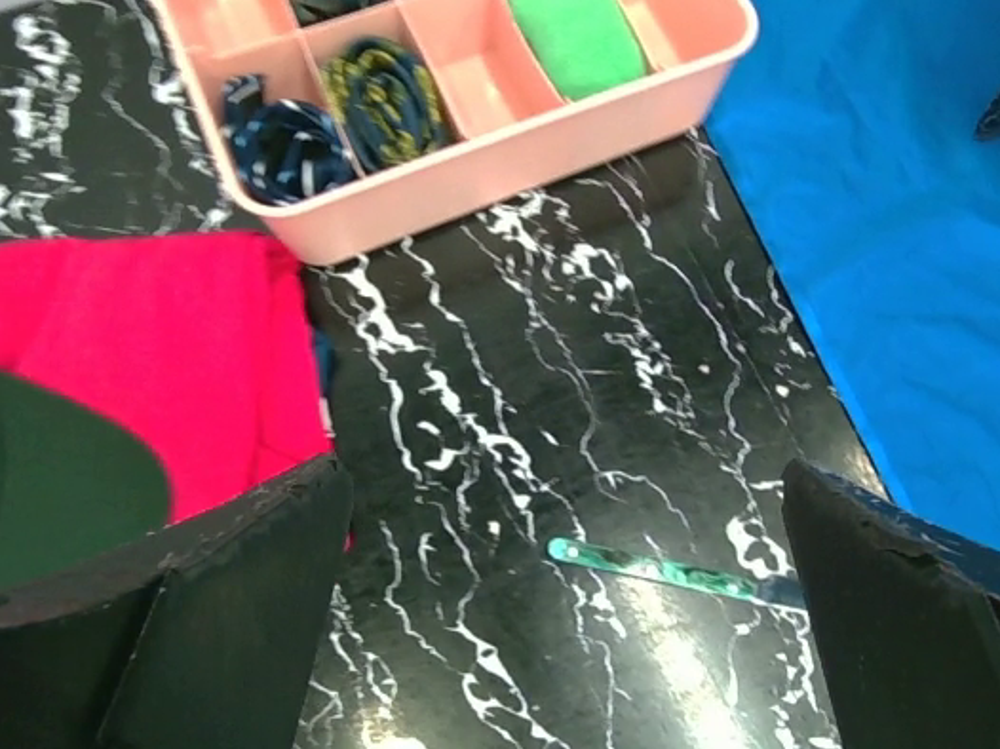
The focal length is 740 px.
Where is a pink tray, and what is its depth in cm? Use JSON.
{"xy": [225, 10], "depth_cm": 47.7}
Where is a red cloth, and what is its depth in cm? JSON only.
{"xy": [179, 335], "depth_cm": 39.1}
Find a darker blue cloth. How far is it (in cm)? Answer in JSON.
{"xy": [989, 291], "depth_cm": 47.7}
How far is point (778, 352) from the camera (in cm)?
45.4
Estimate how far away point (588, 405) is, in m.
0.435
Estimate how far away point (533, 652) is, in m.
0.393
